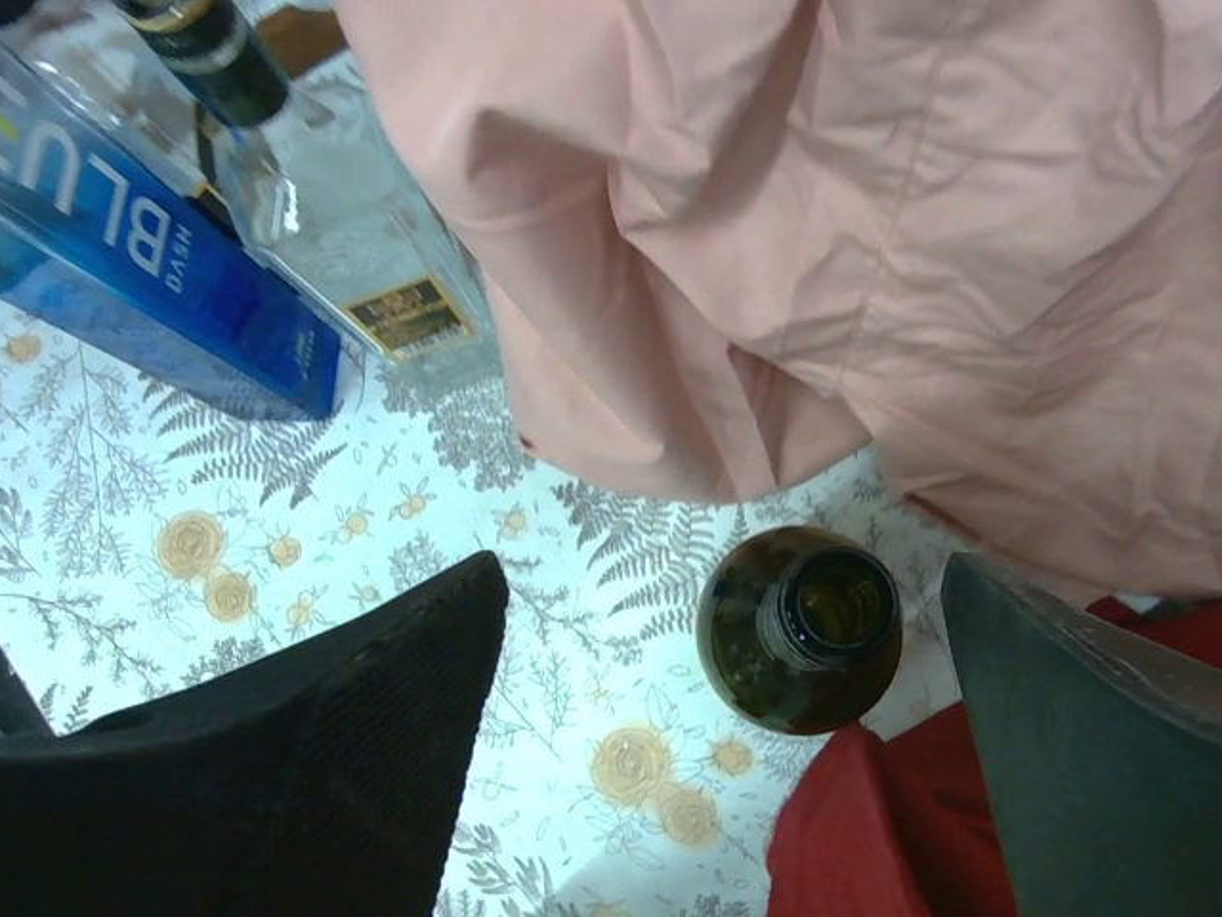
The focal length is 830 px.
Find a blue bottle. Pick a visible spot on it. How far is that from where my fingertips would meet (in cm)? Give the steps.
Where the fingertips would meet: at (726, 569), depth ≈ 14.9 cm
Blue bottle: at (52, 224), depth ≈ 29.2 cm
Ahead = object depth - fingertip depth = 29.2 - 14.9 = 14.3 cm
Right of the fingertips ≈ -24.2 cm
Down from the fingertips ≈ -10.5 cm
Straight-line distance = sqrt(ahead^2 + right^2 + down^2) = sqrt(14.3^2 + (-24.2)^2 + (-10.5)^2) = 30.0 cm
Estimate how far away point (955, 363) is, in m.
0.354
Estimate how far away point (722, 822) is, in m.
0.448
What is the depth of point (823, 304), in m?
0.332
